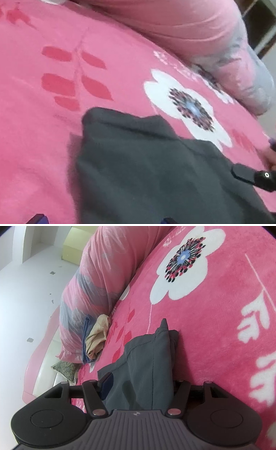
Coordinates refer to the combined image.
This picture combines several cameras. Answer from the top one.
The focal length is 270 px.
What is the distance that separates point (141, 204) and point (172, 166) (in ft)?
0.177

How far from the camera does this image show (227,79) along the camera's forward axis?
96.0cm

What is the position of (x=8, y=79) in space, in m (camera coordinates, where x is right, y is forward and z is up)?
(-0.122, 0.234, 0.035)

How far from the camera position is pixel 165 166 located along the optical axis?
0.692 feet

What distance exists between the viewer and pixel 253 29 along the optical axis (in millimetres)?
2868

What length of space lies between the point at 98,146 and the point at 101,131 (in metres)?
0.018

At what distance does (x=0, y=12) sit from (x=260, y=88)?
100.1cm

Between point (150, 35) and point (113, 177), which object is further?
point (150, 35)

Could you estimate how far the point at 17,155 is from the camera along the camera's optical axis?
16.8cm

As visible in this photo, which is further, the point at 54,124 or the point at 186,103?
the point at 186,103

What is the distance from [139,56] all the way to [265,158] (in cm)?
43.6

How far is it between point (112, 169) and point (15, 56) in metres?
0.186

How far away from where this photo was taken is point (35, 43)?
0.334 meters

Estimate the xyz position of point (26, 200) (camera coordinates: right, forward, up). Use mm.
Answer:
(-67, 144, -52)

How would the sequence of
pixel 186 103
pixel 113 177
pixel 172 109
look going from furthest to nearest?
pixel 186 103
pixel 172 109
pixel 113 177

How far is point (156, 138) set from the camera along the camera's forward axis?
9.14 inches

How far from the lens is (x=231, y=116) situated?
0.739 m

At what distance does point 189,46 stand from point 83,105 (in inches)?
21.88

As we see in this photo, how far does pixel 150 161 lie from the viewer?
0.204 m

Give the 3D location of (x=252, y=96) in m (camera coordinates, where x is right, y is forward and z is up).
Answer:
(0.472, 1.035, 0.079)

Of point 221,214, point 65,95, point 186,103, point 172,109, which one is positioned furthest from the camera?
point 186,103

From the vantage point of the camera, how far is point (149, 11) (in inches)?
25.27
